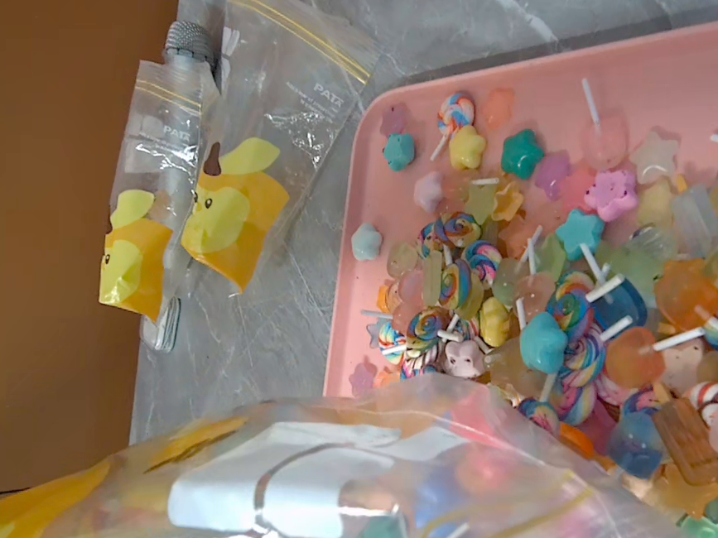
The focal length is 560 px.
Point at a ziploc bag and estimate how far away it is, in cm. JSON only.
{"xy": [299, 63], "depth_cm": 41.0}
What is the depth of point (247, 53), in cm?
42.5
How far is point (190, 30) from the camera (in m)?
0.550
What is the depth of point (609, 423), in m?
0.232
